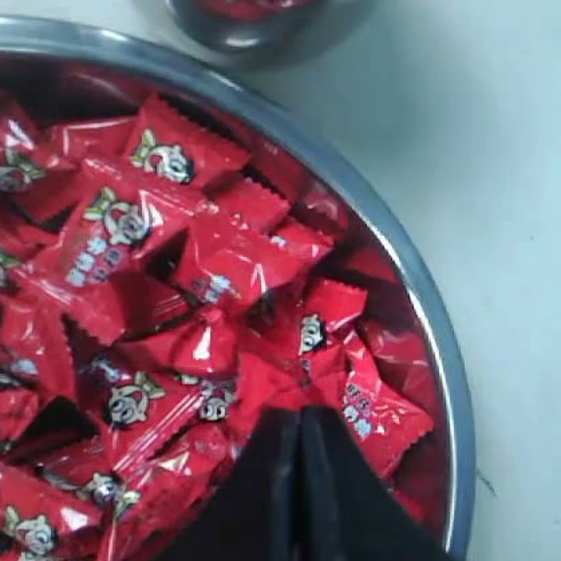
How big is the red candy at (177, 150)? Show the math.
Physical span: about 2.6 cm
Opposite edges: (135, 125), (224, 178)
Apparent span = sqrt((224 - 135)^2 + (178 - 125)^2) = 104 px
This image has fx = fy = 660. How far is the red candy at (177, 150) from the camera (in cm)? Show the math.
Distance = focal length * physical span / apparent span = 660 * 2.6 / 104 = 16.5 cm
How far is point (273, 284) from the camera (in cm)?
17.1
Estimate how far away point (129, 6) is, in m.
0.19
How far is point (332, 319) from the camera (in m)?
0.19
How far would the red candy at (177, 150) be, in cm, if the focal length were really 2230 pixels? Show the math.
Distance = focal length * physical span / apparent span = 2230 * 2.6 / 104 = 55.8 cm
